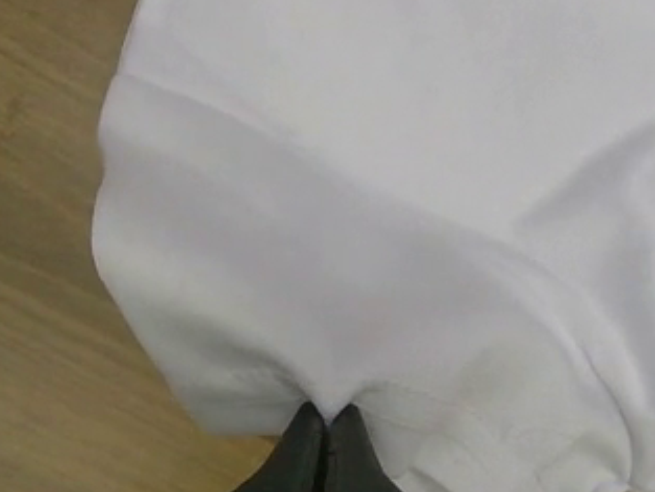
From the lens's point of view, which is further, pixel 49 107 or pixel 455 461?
pixel 49 107

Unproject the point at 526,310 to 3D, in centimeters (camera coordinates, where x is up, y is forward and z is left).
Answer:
(-1.7, 21.4, -5.3)

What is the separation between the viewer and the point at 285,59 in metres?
0.228

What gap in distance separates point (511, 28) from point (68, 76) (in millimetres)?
122

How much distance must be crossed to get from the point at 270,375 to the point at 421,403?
0.129ft

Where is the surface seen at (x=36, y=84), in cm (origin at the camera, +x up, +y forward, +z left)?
(4.3, 22.9, 7.8)

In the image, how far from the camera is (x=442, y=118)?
0.748 ft

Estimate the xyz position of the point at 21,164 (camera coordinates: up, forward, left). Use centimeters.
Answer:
(2.2, 22.8, 8.2)

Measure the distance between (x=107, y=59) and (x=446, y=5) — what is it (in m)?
0.094

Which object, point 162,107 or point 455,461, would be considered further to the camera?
point 162,107

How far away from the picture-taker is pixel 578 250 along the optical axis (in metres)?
0.225

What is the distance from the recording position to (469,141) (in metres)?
0.227

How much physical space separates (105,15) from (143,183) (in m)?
0.050

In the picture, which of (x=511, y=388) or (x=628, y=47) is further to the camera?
(x=628, y=47)

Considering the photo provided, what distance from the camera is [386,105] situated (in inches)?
8.96

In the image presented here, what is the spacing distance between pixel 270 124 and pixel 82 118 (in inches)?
2.04

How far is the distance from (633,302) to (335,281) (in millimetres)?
84

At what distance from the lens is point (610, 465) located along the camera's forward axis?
21.9 cm

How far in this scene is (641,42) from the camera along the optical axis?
0.765ft

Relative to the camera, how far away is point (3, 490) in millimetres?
221

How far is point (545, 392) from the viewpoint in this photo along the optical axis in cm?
21.1
